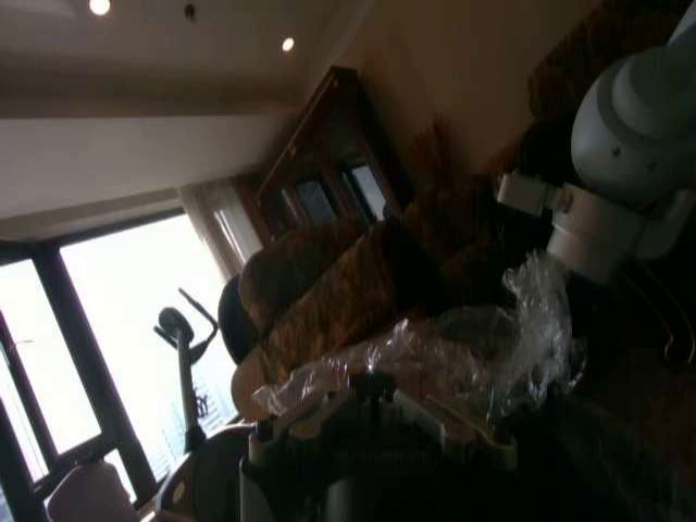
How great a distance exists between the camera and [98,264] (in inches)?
124.57

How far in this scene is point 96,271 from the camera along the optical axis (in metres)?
3.130

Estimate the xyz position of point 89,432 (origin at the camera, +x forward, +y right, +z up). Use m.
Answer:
(2.671, -1.998, -0.950)

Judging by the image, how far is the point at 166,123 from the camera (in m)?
2.842

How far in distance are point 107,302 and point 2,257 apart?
71.9 cm

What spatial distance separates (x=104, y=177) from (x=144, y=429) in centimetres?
159.1

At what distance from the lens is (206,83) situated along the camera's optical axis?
119.91 inches

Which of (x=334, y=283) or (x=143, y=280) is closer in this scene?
(x=334, y=283)

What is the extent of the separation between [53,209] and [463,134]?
11.140ft

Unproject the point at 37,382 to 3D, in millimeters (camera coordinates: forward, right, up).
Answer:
(2590, -2319, -644)

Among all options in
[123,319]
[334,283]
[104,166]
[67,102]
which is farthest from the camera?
[123,319]

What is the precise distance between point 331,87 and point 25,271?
274.0cm

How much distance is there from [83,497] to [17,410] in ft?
2.217

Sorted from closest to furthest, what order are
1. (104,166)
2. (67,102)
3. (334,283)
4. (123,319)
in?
(334,283), (67,102), (104,166), (123,319)

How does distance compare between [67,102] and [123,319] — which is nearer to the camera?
[67,102]

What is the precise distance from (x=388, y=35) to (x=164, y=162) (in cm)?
222.4

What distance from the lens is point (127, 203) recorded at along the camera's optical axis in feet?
10.985

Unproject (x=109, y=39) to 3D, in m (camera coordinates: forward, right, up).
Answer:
(2.282, -1.580, 1.101)

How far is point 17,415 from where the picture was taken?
96.25 inches

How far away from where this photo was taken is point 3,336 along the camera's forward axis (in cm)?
252.2

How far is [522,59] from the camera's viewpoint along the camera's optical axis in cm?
258.0

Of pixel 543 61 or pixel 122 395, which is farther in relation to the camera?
pixel 122 395

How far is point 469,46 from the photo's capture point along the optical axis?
279.2 cm
